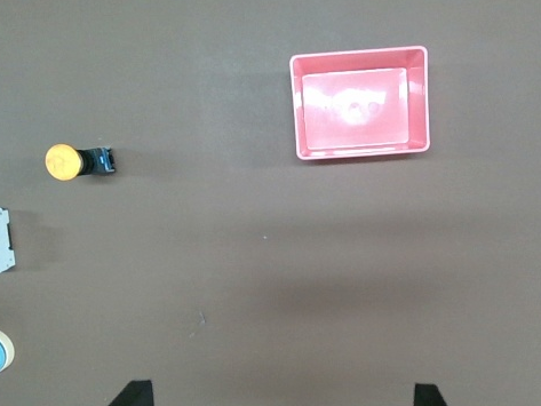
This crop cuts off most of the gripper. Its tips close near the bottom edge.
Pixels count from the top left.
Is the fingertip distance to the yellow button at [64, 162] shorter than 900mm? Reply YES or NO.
YES.
